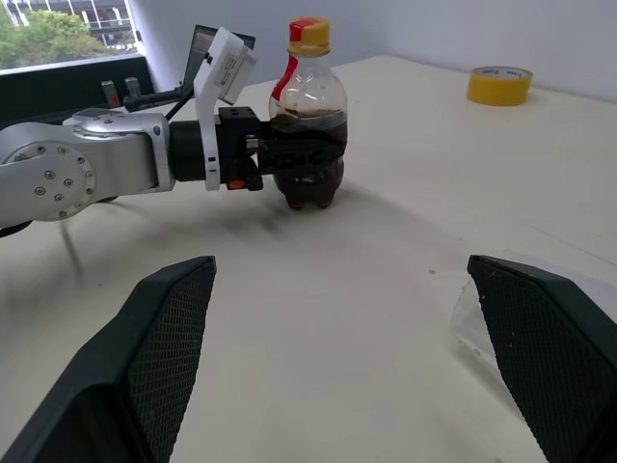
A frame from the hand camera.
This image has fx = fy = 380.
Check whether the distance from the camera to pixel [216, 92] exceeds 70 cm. no
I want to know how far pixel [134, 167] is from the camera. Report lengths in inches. roughly 11.3 in
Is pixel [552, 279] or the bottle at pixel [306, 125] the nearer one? pixel [552, 279]
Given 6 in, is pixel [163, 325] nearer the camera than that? yes
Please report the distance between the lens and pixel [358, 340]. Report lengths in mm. roughly 240 mm
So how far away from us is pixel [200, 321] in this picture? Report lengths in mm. roughly 90 mm
